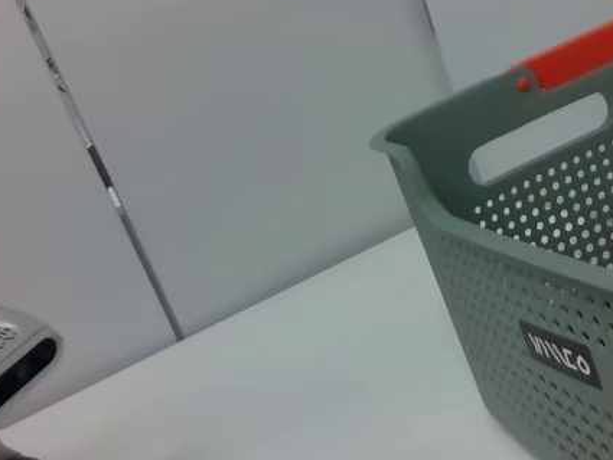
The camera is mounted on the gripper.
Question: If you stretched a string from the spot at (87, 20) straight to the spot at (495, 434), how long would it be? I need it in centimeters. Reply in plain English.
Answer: Just about 54.2 centimeters.

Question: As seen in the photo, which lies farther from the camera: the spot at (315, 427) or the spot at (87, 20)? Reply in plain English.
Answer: The spot at (87, 20), it's more distant.

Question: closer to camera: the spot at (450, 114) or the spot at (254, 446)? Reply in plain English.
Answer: The spot at (450, 114) is closer to the camera.

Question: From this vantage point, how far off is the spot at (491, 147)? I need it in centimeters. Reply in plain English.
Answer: I'd estimate 92.2 centimeters.

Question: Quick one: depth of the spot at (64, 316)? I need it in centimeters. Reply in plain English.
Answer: Close to 89.3 centimeters.

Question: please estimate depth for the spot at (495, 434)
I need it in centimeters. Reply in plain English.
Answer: Maybe 54.4 centimeters.

